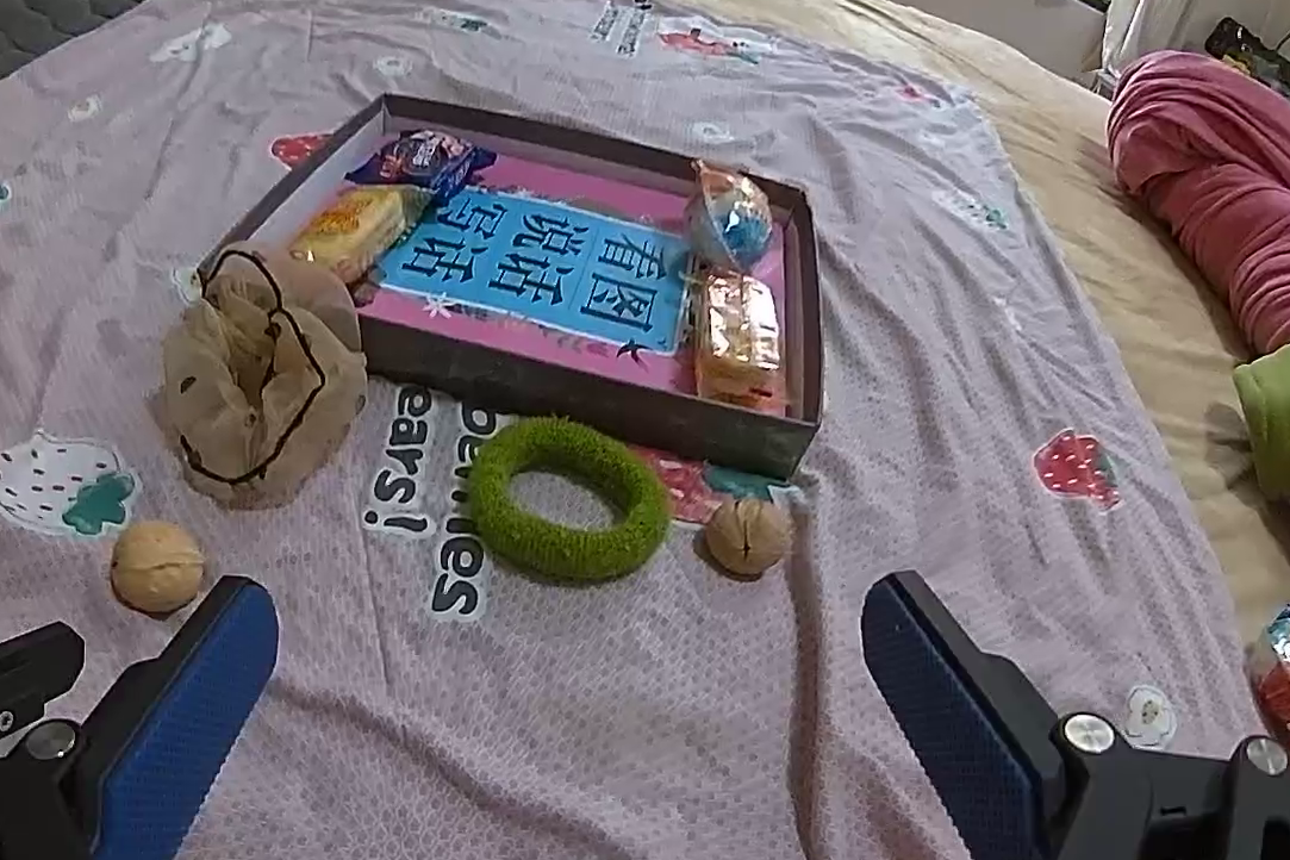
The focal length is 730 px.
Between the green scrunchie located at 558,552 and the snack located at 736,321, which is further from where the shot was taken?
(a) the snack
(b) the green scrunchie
(a) the snack
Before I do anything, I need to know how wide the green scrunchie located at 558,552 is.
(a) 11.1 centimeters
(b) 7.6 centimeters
(b) 7.6 centimeters
